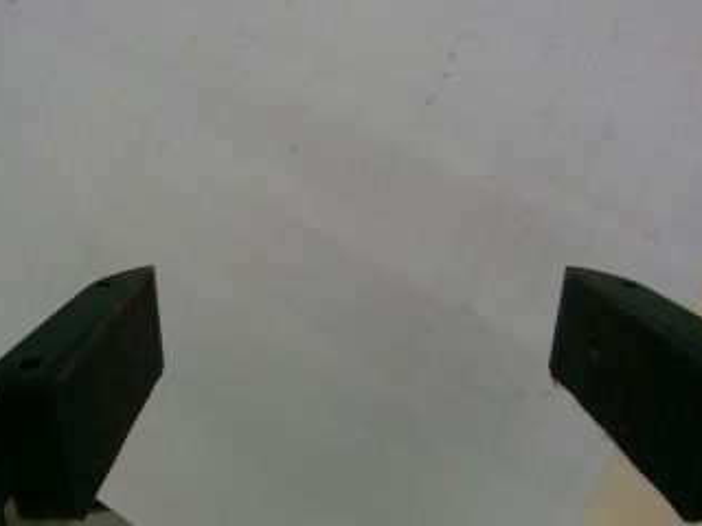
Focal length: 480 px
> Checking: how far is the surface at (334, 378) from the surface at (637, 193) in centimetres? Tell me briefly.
I'd say 15.0 cm.
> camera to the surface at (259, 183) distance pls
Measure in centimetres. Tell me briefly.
Estimated at 22.8 cm.
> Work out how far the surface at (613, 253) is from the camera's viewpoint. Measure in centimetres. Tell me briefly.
The surface at (613, 253) sits about 20.7 cm away.
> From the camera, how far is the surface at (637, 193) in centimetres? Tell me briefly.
It's roughly 20.8 cm from the lens.
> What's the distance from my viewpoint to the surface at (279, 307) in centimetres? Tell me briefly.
Close to 22.1 cm.
